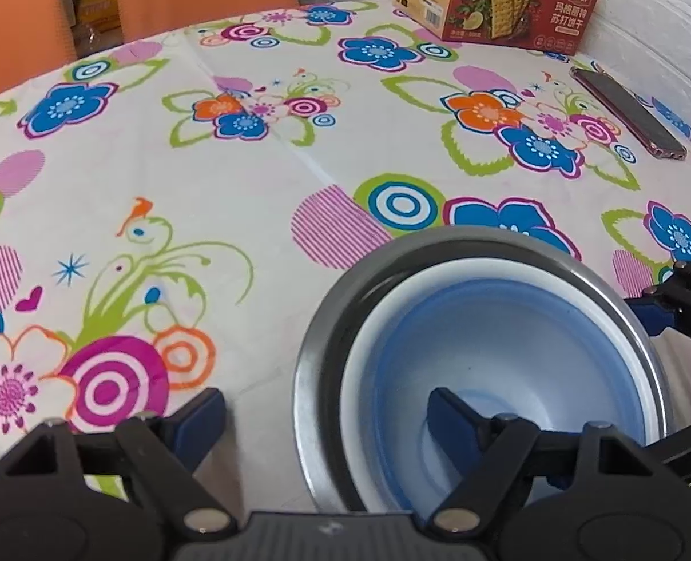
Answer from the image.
<question>Along the optical axis, what's the offset from pixel (387, 309) to pixel (161, 82)? A rough figure will do. Don't use digits.</question>
<answer>sixteen centimetres</answer>
<question>distance camera pixel (159, 319)
A rough figure will do. Don't use digits.</question>
<answer>seventeen centimetres</answer>
<question>need distance pixel (161, 82) to pixel (477, 428)
A rough figure will do. Don't use digits.</question>
<answer>thirty-three centimetres</answer>
<question>At what distance from the camera does pixel (477, 428) appear? A rough figure will do. Don't use digits.</question>
<answer>eleven centimetres</answer>
<question>Depth check: which is nearer the camera, pixel (629, 53) or pixel (314, 176)?</question>
<answer>pixel (314, 176)</answer>
